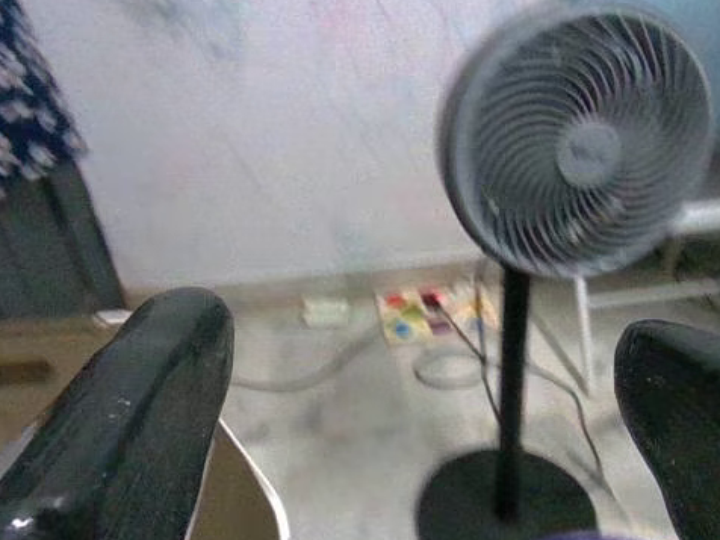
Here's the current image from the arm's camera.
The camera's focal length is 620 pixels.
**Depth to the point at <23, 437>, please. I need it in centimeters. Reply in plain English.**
The point at <23, 437> is at a depth of 6.2 centimeters.

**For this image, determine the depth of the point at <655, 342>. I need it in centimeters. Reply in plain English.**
The distance from the camera to the point at <655, 342> is 9.2 centimeters.

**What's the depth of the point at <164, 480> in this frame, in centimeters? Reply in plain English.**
Looking through the camera, the point at <164, 480> is about 7.2 centimeters away.

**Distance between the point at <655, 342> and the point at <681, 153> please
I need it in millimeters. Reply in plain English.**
The point at <655, 342> and the point at <681, 153> sit about 564 millimeters from each other.

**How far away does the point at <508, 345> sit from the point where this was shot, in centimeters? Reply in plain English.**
The point at <508, 345> lies at roughly 79.5 centimeters from the camera.

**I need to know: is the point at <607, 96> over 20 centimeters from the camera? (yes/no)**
yes

